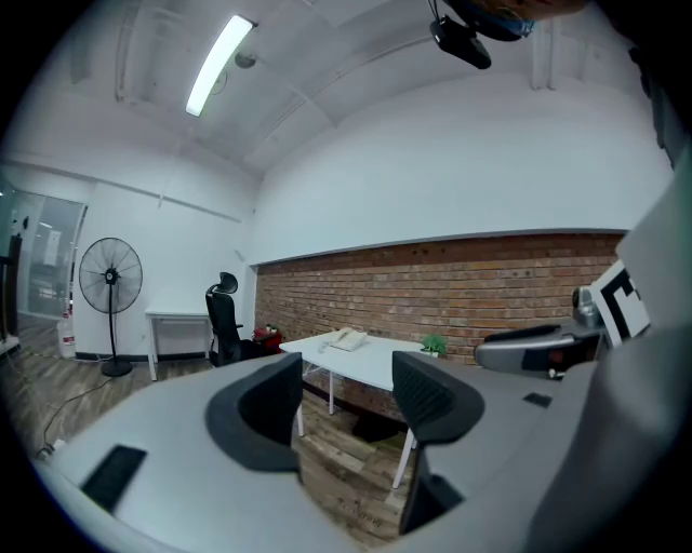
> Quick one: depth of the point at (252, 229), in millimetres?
~2384 mm
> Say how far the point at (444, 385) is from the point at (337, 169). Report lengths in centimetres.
~175.6 cm
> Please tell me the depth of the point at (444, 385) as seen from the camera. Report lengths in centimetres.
~5.0 cm
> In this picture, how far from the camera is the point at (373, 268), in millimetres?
~1246 mm
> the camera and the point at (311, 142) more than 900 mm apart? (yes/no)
yes
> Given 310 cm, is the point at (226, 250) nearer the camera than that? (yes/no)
yes
